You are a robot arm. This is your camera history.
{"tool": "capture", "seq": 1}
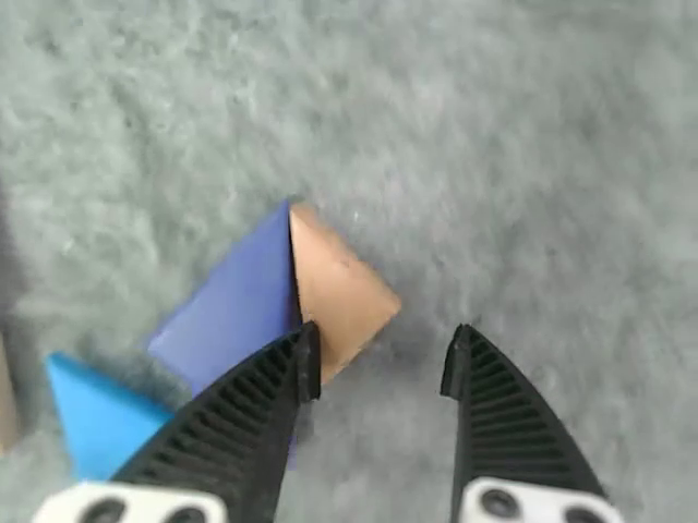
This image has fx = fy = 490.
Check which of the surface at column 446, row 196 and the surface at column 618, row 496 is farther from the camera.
the surface at column 618, row 496

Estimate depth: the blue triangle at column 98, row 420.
~11.2 cm

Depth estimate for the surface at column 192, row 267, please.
~11.7 cm

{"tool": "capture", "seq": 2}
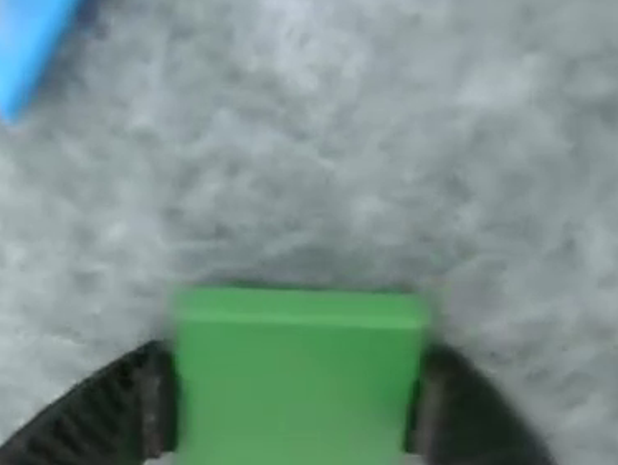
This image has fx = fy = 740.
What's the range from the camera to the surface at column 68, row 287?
~10.8 cm

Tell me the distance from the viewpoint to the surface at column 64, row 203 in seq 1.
~11.2 cm

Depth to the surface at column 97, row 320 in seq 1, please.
~11.7 cm

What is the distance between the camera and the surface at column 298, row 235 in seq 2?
~10.7 cm

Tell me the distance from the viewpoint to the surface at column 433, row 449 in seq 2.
~10.0 cm

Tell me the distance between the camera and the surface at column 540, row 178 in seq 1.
~12.5 cm

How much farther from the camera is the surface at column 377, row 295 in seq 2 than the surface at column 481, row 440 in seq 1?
2.2 cm

